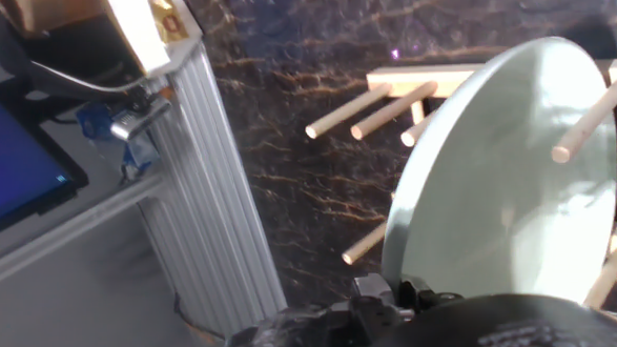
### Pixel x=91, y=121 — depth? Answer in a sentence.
The distance from the camera to pixel x=91, y=121 is 79.2 centimetres.

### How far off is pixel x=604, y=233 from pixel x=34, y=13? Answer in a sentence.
The direct distance between pixel x=34, y=13 and pixel x=604, y=233 works out to 59.3 centimetres.

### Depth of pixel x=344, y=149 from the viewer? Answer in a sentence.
Looking through the camera, pixel x=344, y=149 is about 49.2 centimetres away.

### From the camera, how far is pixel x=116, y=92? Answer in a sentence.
The z-distance from the camera to pixel x=116, y=92 is 56.6 centimetres.

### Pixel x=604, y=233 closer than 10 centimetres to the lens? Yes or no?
No

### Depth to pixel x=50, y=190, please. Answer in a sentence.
In this image, the depth of pixel x=50, y=190 is roughly 53.0 centimetres.

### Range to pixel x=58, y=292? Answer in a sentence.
From the viewpoint of this photo, pixel x=58, y=292 is 109.2 centimetres away.

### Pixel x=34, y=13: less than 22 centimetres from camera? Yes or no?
No

